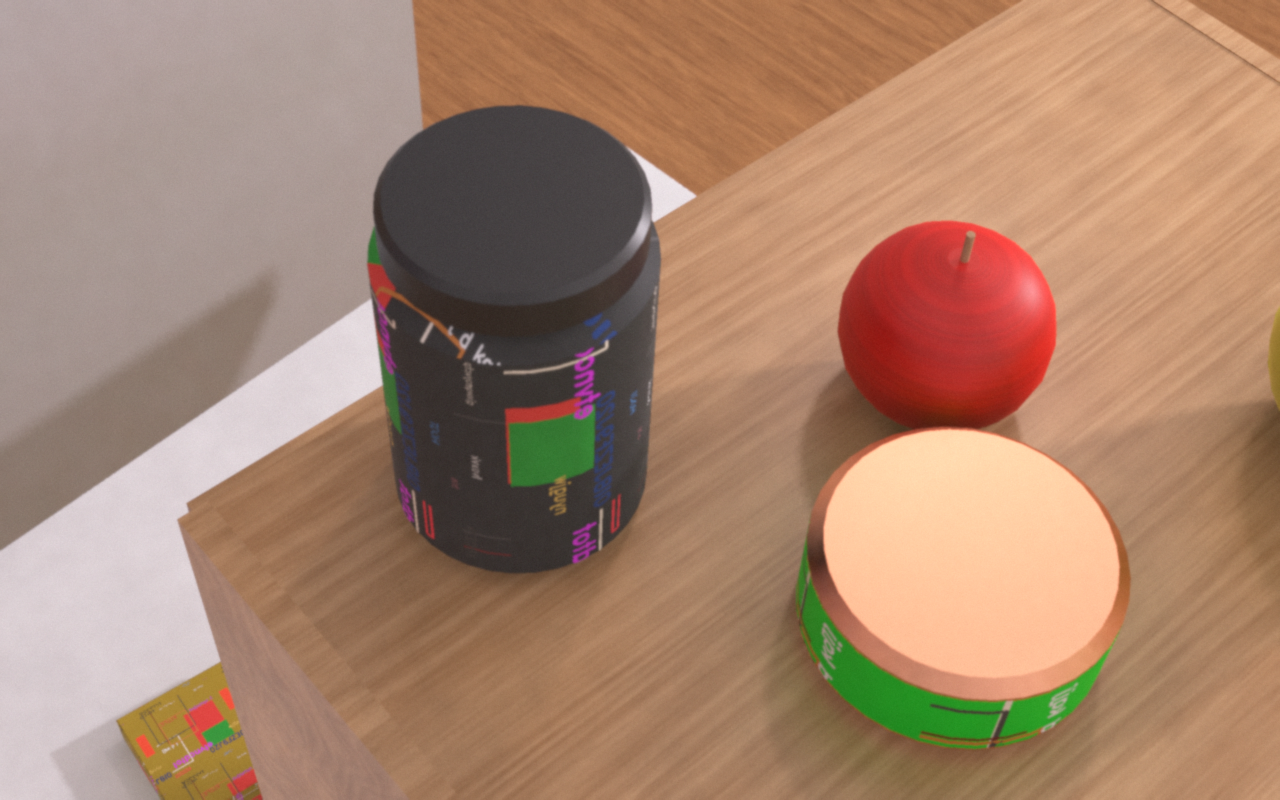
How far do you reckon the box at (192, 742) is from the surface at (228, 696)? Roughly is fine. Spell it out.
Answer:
three centimetres
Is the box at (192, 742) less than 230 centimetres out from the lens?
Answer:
yes
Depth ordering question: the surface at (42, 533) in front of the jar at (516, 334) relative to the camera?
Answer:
no
